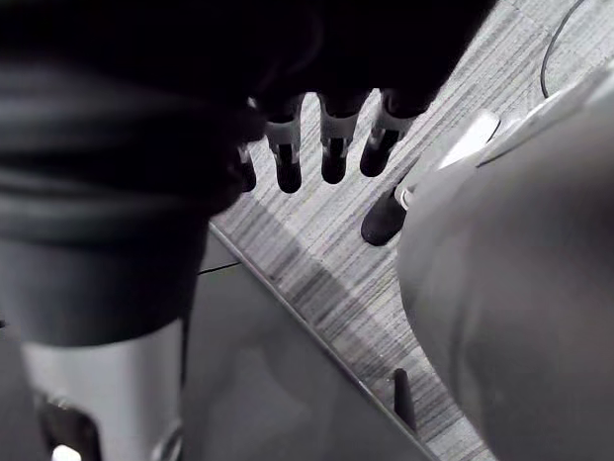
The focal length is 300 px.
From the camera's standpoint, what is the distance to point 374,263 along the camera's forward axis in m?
0.609

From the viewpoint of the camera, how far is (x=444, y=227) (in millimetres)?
119

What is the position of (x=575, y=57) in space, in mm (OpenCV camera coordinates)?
(473, -303, 537)

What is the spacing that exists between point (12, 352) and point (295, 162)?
17.7 cm

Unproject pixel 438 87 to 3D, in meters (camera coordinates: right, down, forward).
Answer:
(0.048, -0.052, 0.112)

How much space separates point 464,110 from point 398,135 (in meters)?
0.532

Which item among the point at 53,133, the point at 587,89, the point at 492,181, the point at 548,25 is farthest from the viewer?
the point at 548,25

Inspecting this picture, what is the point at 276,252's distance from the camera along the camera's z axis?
2.173ft

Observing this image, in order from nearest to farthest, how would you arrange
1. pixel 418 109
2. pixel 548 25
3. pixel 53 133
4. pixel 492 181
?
pixel 53 133, pixel 492 181, pixel 418 109, pixel 548 25

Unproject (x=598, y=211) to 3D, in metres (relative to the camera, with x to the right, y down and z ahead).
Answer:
(0.060, -0.004, 0.063)

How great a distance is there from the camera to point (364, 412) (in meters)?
0.336

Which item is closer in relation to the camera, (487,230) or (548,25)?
(487,230)

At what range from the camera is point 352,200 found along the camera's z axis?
2.058 ft

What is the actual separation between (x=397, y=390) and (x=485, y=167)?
1.811 ft

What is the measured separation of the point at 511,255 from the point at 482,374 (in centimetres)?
3.4

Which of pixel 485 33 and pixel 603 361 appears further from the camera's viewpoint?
pixel 485 33

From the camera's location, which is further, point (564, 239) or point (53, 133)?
point (564, 239)

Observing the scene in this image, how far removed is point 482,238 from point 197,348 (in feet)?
0.717

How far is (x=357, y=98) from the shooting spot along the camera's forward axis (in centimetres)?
10.7

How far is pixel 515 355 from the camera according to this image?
0.073 metres

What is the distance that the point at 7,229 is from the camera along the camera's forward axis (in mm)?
36

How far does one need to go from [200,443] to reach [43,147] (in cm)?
20.3

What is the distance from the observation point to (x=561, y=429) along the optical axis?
0.201ft
